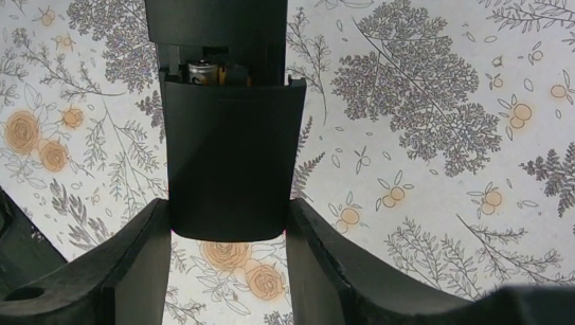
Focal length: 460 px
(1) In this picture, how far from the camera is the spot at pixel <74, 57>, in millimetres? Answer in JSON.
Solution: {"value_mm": 376}
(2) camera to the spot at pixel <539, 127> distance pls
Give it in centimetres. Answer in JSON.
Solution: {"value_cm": 31.8}
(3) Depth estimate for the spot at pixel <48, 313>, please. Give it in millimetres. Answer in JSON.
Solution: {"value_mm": 49}
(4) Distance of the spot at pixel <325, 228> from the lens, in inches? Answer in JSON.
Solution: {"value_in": 4.6}
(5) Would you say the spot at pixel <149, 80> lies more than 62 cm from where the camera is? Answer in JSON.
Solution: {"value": false}
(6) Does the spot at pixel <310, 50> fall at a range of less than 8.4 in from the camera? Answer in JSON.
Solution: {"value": false}
